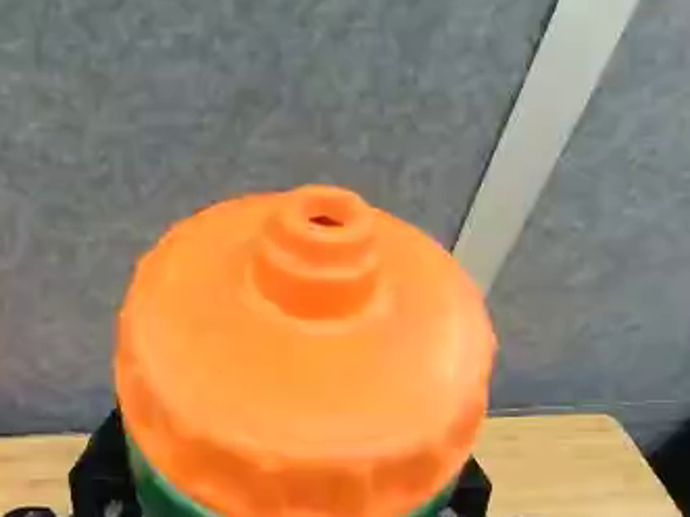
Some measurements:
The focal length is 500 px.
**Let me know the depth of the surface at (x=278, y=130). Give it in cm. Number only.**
26.3

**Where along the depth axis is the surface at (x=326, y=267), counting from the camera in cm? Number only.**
7.4

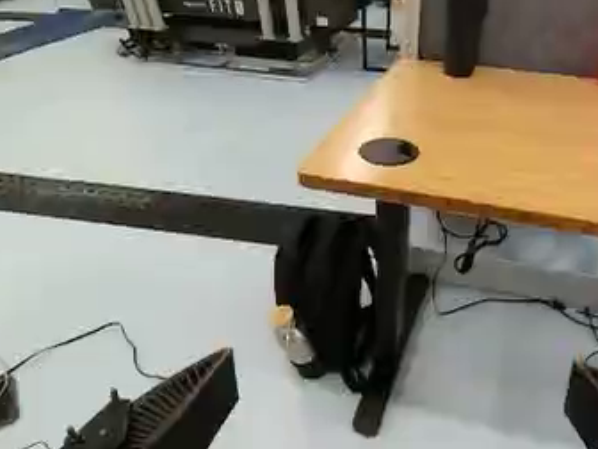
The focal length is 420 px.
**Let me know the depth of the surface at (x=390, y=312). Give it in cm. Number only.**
96.4

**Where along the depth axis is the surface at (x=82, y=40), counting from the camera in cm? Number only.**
443.2

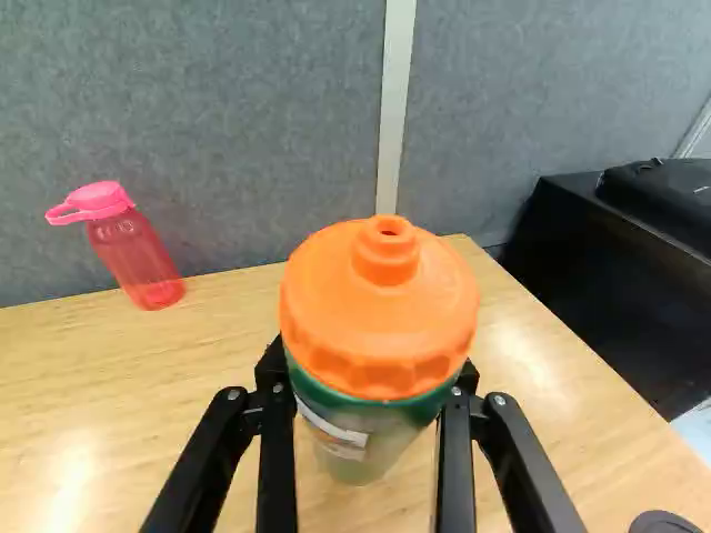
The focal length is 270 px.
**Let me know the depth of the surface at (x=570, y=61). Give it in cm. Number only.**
43.7

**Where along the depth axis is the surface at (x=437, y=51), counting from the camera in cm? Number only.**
37.5

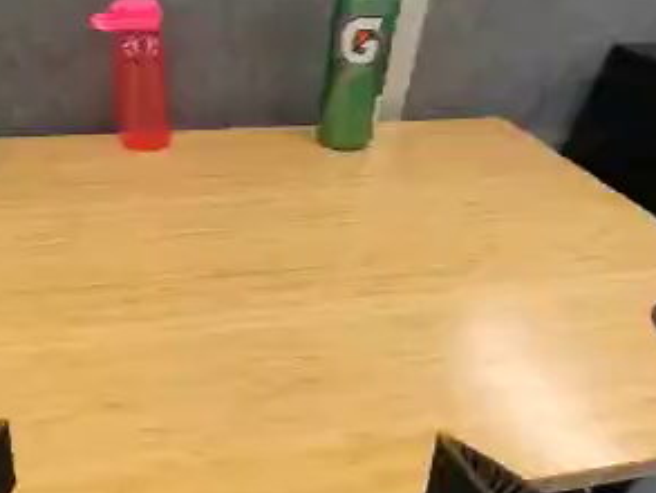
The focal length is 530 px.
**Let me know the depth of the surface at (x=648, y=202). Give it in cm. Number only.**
93.6

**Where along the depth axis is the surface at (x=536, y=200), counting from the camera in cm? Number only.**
70.3

